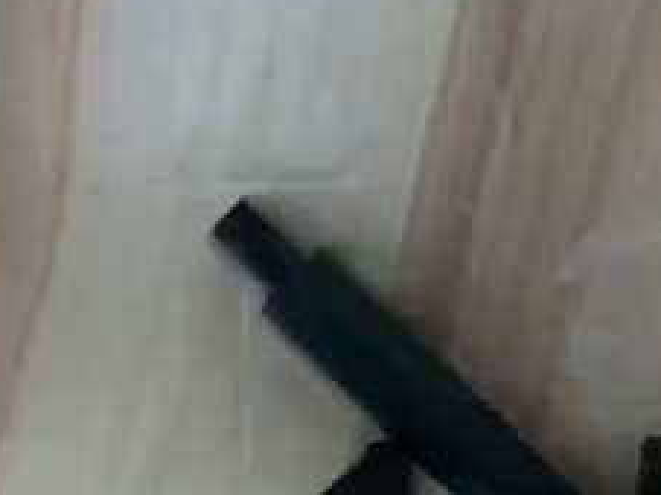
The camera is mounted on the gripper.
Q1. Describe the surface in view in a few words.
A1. A pale, wood-grained surface

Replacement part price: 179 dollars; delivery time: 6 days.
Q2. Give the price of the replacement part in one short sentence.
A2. The replacement part costs 179 dollars.

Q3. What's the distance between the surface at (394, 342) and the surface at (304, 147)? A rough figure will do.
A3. 2 centimeters

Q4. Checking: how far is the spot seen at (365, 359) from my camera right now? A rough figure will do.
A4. 9 centimeters

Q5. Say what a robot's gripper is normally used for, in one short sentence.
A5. It is used to grasp and hold objects.

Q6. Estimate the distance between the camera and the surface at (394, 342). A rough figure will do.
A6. 9 centimeters

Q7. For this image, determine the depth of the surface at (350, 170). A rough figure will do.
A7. 9 centimeters

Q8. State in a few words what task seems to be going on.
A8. Possibly handling a dark, stick-shaped object

